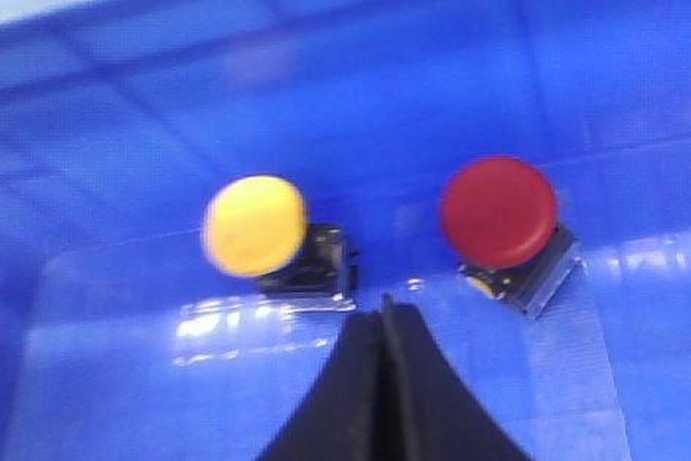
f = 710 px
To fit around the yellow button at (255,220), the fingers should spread 3.5 centimetres.
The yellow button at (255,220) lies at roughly 24.6 centimetres from the camera.
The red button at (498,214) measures 3.5 centimetres across.
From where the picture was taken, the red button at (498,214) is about 22.1 centimetres away.
